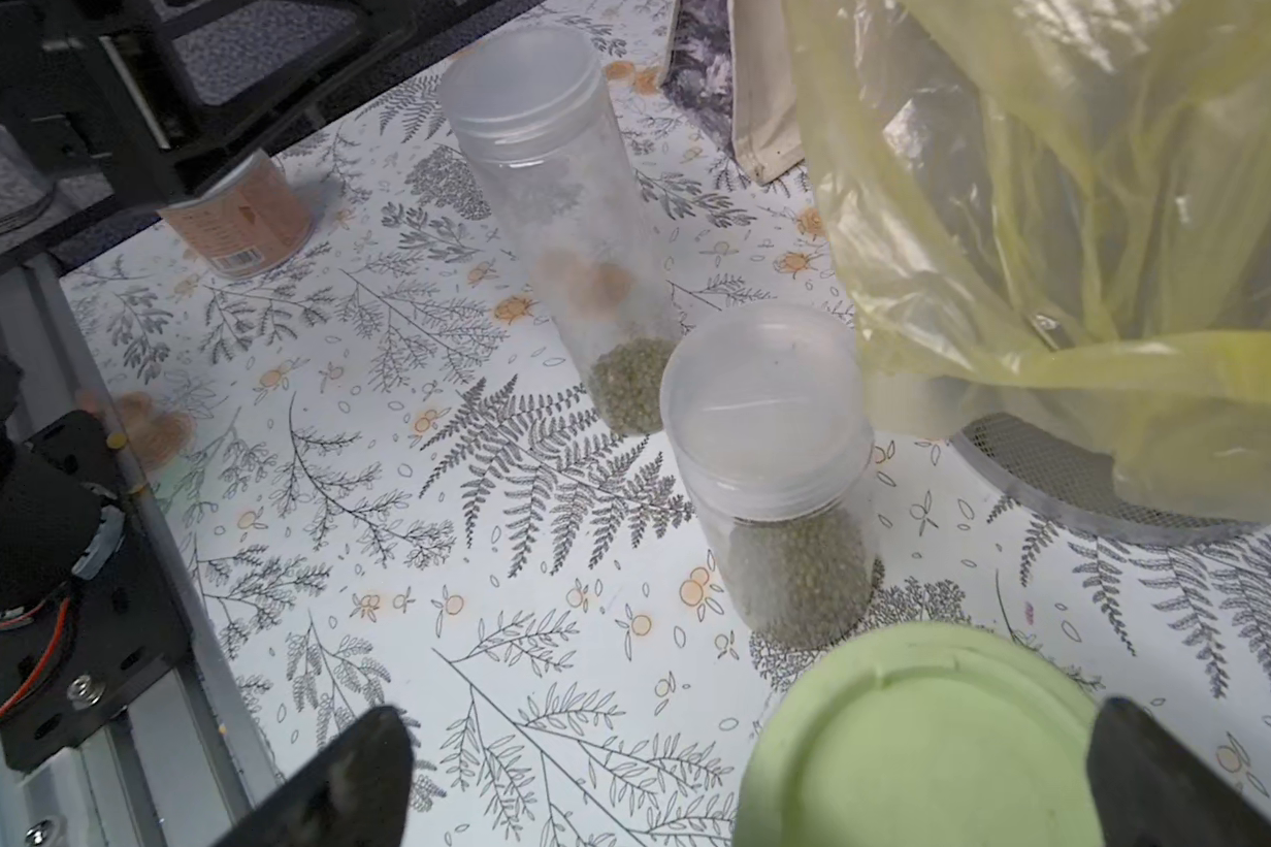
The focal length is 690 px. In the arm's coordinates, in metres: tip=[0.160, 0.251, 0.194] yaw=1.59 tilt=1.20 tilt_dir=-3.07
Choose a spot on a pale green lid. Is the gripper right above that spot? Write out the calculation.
Pale green lid: at (919, 833)
Spot straight below the gripper: (779, 819)
Error right in the image ≈ 0.026 m
Error up in the image ≈ -0.001 m
Image right, in the arm's axes = (cos(yaw), sin(yaw)) = (cos(1.59), sin(1.59)) = (-0.019, 1.000)
Image up, in the arm's axes = (-sin(yaw), cos(yaw)) = (-1.000, -0.019)
Move = error right × image right + error up × image up = 0.026 × (-0.019, 1.000) + (-0.001) × (-1.000, -0.019) = (0.001, 0.026) m
New position = tip + move = (0.160, 0.251) + (0.001, 0.026) = (0.161, 0.277) m
Distance to move = √(0.001² + 0.026²) = 0.026 m
Lined up (within 0.02 m)? 0.026 ≥ 0.02, so no
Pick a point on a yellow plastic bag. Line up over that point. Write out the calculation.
Yellow plastic bag: at (1257, 15)
Spot straight below the gripper: (779, 819)
Error right in the image ≈ 0.084 m
Error up in the image ≈ 0.079 m
Image right, in the arm's axes = (cos(yaw), sin(yaw)) = (cos(1.59), sin(1.59)) = (-0.019, 1.000)
Image up, in the arm's axes = (-sin(yaw), cos(yaw)) = (-1.000, -0.019)
Move = error right × image right + error up × image up = 0.084 × (-0.019, 1.000) + 0.079 × (-1.000, -0.019) = (-0.081, 0.082) m
New position = tip + move = (0.160, 0.251) + (-0.081, 0.082) = (0.079, 0.333) m
Distance to move = √((-0.081)² + 0.082²) = 0.115 m
Lined up before moving (within 0.02 m)? 0.115 ≥ 0.02, so no
